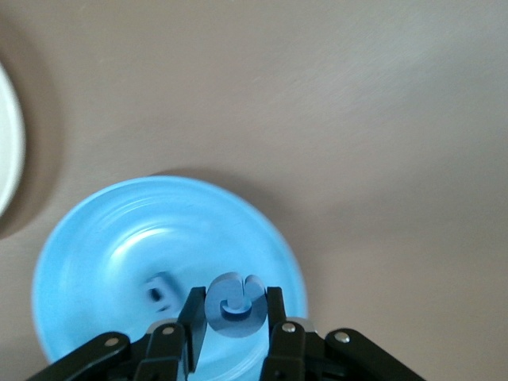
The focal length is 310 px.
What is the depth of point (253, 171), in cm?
23.2
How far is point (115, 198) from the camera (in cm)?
22.0
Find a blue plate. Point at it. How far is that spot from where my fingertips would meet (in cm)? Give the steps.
Where the fingertips would meet: pixel (235, 303), depth: about 16.4 cm
Blue plate: pixel (178, 232), depth: about 23.5 cm
Ahead = object depth - fingertip depth = 23.5 - 16.4 = 7.1 cm
Right of the fingertips: about -4.8 cm
Down from the fingertips: about -2.9 cm
Straight-line distance = sqrt(ahead^2 + right^2 + down^2) = sqrt(7.1^2 + (-4.8)^2 + (-2.9)^2) = 9.0 cm
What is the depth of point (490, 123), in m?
0.22
